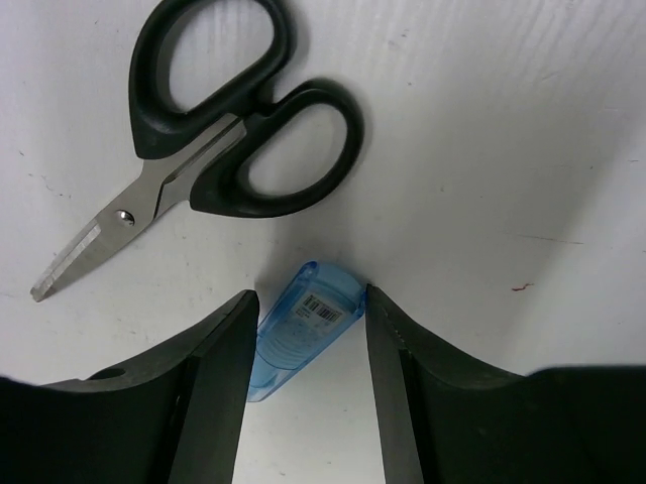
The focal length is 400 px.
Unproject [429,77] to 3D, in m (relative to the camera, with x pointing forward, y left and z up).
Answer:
(0.106, -0.028, 0.045)

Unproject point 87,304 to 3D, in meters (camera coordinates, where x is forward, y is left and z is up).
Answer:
(0.170, 0.102, -0.026)

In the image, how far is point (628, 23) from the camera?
0.09 m

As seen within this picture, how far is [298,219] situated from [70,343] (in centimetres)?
13.5

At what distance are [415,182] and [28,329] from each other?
0.19 metres

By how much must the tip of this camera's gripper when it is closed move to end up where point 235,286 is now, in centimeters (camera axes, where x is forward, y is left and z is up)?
(0.5, 2.9, 0.3)

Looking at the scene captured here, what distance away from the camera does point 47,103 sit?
4.76 inches

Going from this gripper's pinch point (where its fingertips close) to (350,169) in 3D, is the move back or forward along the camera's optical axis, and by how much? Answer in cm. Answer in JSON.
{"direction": "back", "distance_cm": 2.7}

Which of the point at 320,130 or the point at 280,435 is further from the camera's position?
the point at 280,435

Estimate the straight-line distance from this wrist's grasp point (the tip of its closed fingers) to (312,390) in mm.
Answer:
62

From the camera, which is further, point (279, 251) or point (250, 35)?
point (279, 251)

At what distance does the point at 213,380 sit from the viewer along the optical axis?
91 mm

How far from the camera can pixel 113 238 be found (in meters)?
0.14

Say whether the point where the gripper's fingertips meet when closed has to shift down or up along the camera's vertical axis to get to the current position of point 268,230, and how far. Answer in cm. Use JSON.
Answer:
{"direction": "up", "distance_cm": 2.4}

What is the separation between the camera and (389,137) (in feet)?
0.38

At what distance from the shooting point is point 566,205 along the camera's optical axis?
12.2cm

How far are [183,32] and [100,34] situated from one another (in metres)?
0.03

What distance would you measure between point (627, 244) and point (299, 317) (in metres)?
0.11

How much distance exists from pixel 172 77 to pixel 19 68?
4.8 cm

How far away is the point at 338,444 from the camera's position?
8.28 inches

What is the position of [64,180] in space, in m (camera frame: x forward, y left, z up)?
(0.136, 0.090, 0.022)

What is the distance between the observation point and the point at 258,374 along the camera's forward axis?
6.35 inches

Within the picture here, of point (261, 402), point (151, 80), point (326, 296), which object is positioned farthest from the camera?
point (261, 402)

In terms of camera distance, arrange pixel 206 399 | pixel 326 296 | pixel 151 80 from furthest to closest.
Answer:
pixel 326 296, pixel 151 80, pixel 206 399

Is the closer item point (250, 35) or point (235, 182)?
point (250, 35)

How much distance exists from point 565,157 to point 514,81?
2.8 centimetres

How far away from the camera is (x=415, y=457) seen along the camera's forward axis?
0.224 ft
